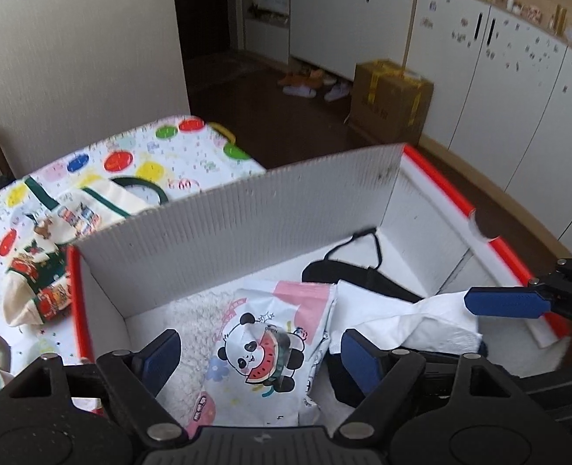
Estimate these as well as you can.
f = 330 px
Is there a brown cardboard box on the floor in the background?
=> Yes, there is
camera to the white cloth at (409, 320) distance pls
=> 20.4 centimetres
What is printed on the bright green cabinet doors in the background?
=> The cabinet doors are not bright green; they are white or pale grey.
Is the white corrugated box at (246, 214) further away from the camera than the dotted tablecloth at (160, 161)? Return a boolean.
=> false
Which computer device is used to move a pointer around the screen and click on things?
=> A mouse
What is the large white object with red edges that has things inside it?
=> An open box
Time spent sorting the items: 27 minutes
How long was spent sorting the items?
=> 27 minutes
